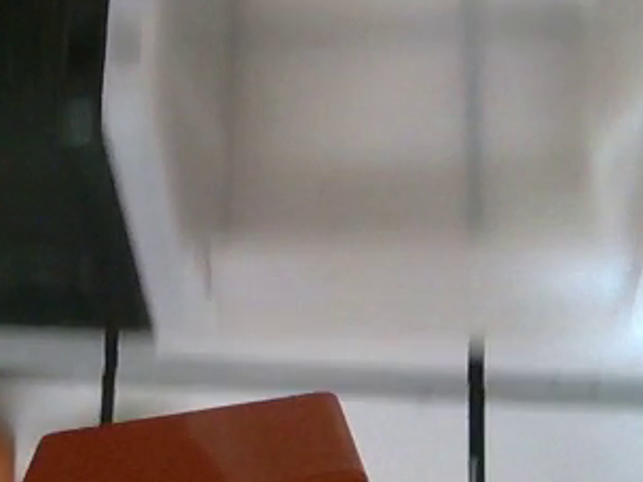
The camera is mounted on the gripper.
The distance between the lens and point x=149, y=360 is 23.3 centimeters.
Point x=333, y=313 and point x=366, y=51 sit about 8.7 centimeters from each other.
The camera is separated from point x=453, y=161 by 23.5 centimeters.
